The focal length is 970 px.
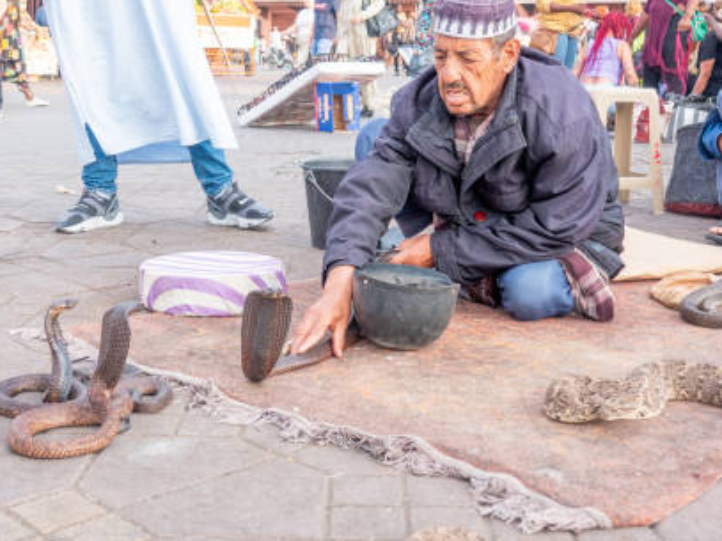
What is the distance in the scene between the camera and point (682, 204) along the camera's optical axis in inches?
240

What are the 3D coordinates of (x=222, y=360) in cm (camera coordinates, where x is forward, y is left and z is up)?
(299, 42, -28)

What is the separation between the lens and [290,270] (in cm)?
426

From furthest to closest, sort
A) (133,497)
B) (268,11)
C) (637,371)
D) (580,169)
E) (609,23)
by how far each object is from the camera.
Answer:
(268,11)
(609,23)
(580,169)
(637,371)
(133,497)

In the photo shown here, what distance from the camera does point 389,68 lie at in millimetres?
29862

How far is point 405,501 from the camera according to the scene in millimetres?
2101

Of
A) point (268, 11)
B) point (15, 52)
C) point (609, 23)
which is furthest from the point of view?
point (268, 11)

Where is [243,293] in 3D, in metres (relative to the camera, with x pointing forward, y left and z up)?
(3.46, 0.41, -0.08)

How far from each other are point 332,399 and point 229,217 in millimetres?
2571

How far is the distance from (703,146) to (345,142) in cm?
463

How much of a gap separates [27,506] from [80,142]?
306cm

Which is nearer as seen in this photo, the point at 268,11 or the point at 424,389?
the point at 424,389

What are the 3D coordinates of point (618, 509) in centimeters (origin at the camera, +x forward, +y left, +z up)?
(202, -55, -51)

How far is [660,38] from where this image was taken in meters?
9.14

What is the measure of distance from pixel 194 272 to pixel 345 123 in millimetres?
7628

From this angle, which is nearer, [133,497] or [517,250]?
[133,497]

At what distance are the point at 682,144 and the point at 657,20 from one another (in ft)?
11.5

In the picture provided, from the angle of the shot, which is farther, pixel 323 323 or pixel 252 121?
pixel 252 121

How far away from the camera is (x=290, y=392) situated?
8.97 feet

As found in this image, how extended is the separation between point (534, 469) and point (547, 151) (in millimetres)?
1374

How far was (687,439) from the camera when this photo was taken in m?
2.44

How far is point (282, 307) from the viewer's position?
98.2 inches

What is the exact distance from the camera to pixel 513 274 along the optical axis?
349 centimetres
